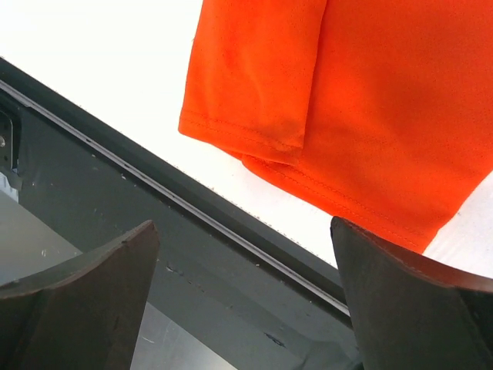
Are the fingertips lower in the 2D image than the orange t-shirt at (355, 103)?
Yes.
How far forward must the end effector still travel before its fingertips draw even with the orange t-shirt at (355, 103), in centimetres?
7.5cm.
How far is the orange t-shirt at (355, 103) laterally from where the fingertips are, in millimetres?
Right: 68mm.
